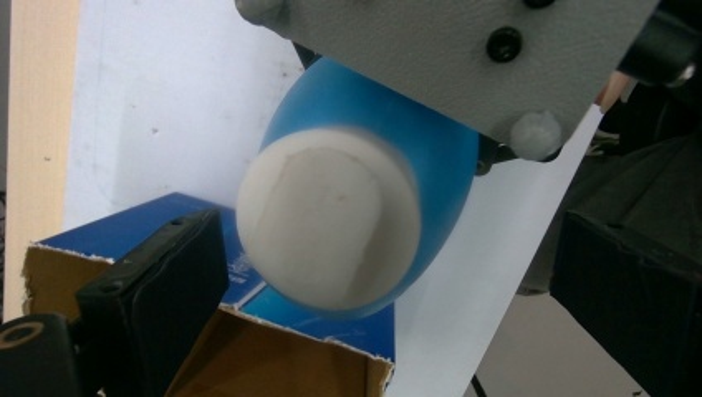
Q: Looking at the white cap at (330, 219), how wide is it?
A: About 2.6 centimeters, judging by the image.
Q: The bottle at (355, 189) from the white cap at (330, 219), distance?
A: I'd say 0.5 centimeters.
